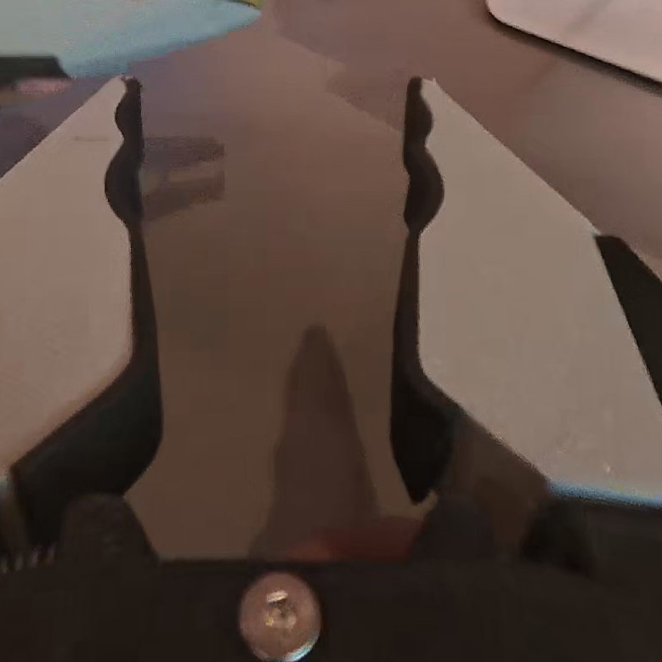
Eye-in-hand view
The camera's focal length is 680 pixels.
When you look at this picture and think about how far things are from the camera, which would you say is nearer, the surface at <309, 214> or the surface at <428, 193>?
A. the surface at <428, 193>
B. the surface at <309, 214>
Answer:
A
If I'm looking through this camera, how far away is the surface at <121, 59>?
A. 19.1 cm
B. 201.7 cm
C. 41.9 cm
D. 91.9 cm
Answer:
A
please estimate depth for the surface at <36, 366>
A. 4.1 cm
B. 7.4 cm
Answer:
B
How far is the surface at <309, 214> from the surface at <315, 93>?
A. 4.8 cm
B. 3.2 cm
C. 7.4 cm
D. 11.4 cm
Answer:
C
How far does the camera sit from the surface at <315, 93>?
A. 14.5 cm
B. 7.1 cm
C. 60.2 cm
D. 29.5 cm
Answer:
D
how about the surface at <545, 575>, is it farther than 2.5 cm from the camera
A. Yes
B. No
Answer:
A
